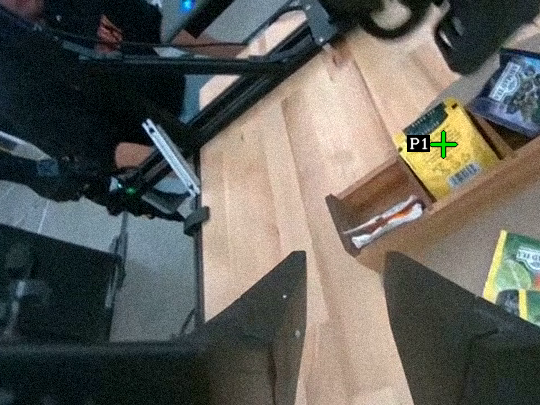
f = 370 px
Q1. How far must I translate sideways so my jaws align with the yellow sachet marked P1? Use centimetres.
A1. Approximately 10.6 centimetres right.

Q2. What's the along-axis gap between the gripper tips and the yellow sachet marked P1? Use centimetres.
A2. Roughly 23.3 centimetres ahead of the tips.

